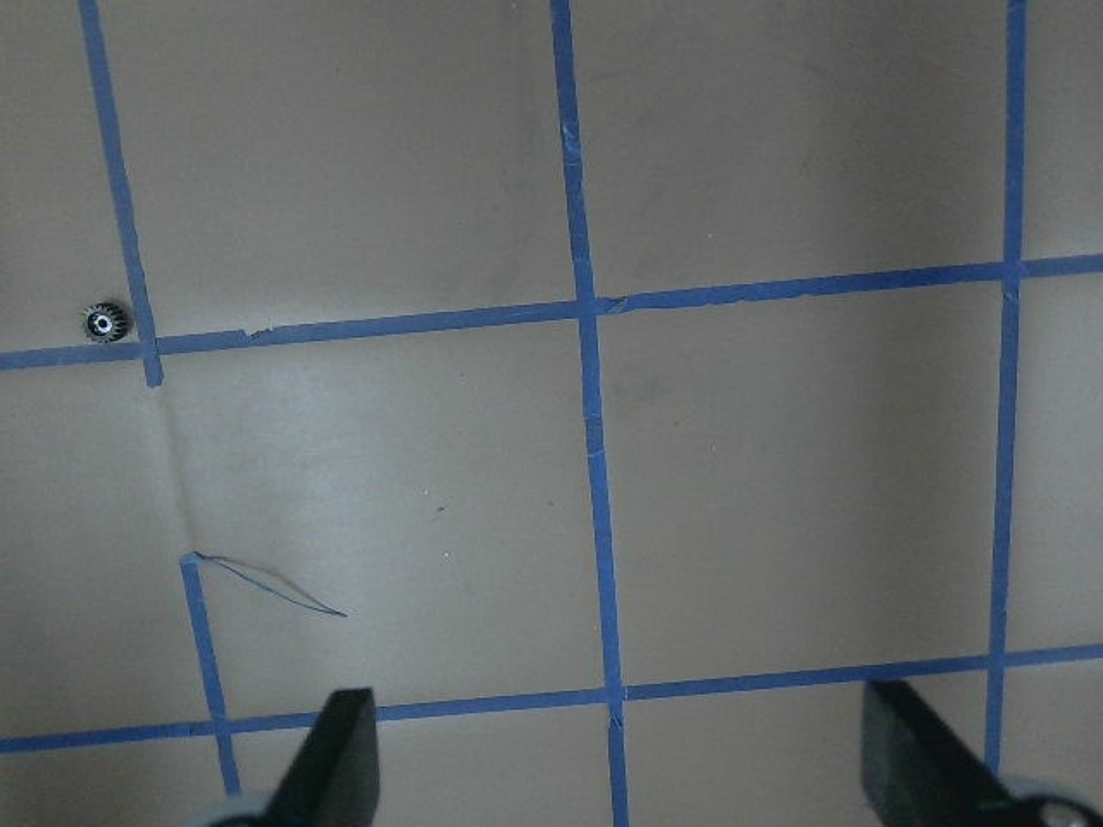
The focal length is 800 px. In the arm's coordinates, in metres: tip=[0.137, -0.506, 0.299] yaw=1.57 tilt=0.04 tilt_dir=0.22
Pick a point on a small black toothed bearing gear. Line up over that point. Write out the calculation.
Small black toothed bearing gear: pixel (105, 319)
Going straight down, the gripper lands at: (572, 435)
Error right in the image ≈ -0.256 m
Error up in the image ≈ 0.072 m
Image right, in the arm's axes = (cos(yaw), sin(yaw)) = (cos(1.57), sin(1.57)) = (0.001, 1.000)
Image up, in the arm's axes = (-sin(yaw), cos(yaw)) = (-1.000, 0.001)
Move = error right × image right + error up × image up = -0.256 × (0.001, 1.000) + 0.072 × (-1.000, 0.001) = (-0.072, -0.256) m
Target = tip + move = (0.137, -0.506) + (-0.072, -0.256) = (0.065, -0.762) m
Distance to move = √((-0.072)² + (-0.256)²) = 0.266 m
Lined up before moving (within 0.02 m)? 0.266 ≥ 0.02, so no
